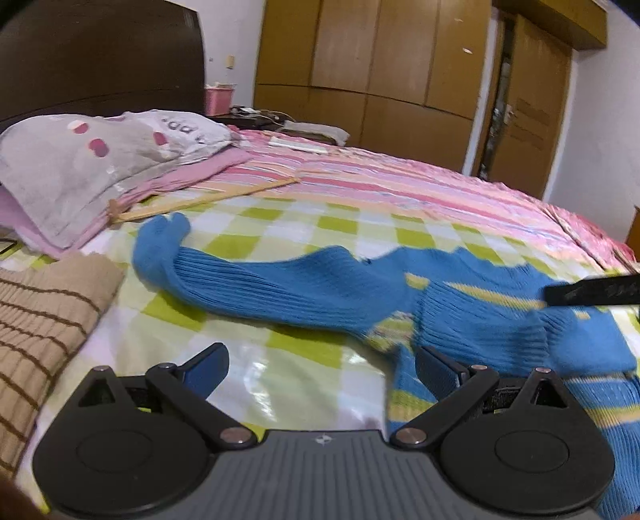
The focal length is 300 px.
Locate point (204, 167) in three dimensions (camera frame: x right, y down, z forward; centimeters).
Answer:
(-26.1, -24.3, 59.1)

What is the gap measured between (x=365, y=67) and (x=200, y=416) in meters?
2.271

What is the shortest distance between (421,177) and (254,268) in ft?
2.347

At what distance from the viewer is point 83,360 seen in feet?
0.546

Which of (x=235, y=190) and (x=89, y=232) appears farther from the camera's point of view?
(x=235, y=190)

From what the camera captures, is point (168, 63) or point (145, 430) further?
point (168, 63)

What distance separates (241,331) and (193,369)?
0.113 metres

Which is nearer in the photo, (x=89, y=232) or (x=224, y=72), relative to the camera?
(x=89, y=232)

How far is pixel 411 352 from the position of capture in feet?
0.679

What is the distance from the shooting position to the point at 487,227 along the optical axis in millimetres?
527

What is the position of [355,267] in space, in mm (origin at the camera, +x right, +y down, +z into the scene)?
(31, -10, 274)

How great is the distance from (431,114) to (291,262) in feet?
6.932

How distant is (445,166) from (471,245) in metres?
1.933

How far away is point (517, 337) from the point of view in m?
0.213

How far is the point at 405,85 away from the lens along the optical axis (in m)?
1.744

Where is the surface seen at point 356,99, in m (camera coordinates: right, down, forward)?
(0.244, -1.278, 1.853)

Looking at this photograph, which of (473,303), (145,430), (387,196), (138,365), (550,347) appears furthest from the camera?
(387,196)

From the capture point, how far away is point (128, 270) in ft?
0.828

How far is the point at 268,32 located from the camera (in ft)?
5.360

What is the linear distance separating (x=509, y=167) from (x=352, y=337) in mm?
2889

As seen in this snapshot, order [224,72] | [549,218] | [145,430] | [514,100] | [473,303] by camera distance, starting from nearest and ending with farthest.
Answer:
1. [145,430]
2. [473,303]
3. [549,218]
4. [224,72]
5. [514,100]

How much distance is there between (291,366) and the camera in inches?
7.70

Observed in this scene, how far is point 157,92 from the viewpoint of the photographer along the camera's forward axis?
0.803m
